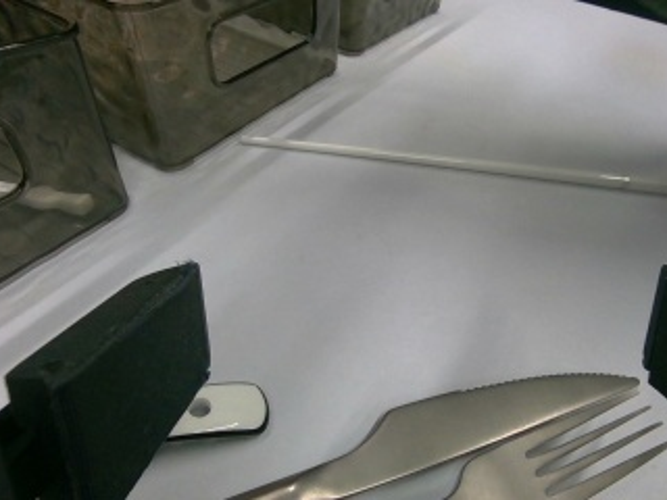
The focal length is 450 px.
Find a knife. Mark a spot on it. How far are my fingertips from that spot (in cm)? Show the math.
Where the fingertips would meet: at (426, 276), depth ≈ 11.2 cm
Knife: at (436, 430), depth ≈ 14.6 cm
Forward = object depth − fingertip depth = 14.6 − 11.2 = 3.4 cm
Right of the fingertips ≈ 0.7 cm
Down from the fingertips ≈ 5.2 cm
Straight-line distance = √(forward² + right² + down²) = √(3.4² + 0.7² + 5.2²) = 6.3 cm
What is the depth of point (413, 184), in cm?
23.8
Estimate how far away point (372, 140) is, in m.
0.262
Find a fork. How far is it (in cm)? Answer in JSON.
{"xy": [515, 473], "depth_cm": 14.0}
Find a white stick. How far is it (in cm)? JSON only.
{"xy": [582, 178], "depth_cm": 26.2}
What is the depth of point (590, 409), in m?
0.158
